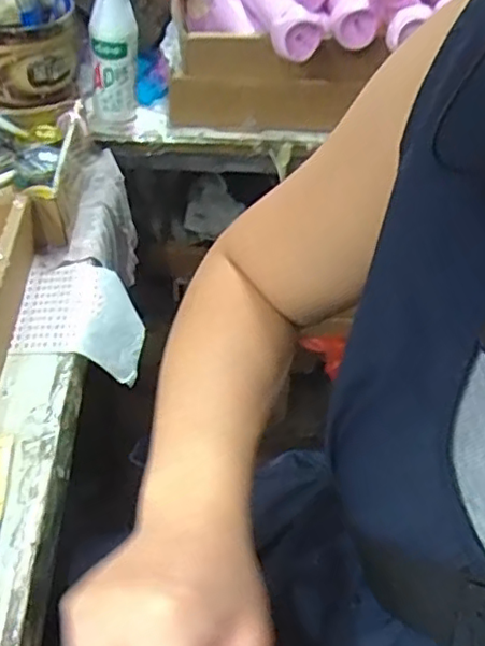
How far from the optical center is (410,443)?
0.28 metres

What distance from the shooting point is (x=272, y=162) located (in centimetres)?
80.6

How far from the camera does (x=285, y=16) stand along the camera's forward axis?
0.69 m

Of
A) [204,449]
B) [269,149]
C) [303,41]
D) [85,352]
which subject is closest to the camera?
[204,449]

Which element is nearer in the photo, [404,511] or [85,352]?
[404,511]

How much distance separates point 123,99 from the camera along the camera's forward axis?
779 mm

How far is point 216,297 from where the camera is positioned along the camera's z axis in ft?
1.34

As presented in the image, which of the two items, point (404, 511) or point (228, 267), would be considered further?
point (228, 267)

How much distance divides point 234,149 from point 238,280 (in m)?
0.42

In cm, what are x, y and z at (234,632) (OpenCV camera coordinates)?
(-0.3, 11.9, 24.3)

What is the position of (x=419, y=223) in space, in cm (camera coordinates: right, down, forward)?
(6.6, -3.6, 26.1)

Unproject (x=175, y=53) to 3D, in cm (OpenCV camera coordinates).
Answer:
(-7.8, -30.2, 79.1)

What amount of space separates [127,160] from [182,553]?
0.62 m

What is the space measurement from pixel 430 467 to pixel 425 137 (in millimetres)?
125

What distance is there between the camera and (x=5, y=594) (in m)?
0.36

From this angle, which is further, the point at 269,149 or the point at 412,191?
the point at 269,149

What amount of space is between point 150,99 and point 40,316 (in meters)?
0.41

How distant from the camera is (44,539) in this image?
0.39m

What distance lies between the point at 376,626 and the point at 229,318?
184 millimetres

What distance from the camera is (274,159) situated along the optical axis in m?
0.80

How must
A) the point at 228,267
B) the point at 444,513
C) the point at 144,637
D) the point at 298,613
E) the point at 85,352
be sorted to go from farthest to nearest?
the point at 85,352, the point at 228,267, the point at 298,613, the point at 444,513, the point at 144,637

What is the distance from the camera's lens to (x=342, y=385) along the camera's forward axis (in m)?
0.31

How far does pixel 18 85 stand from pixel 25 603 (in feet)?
1.79
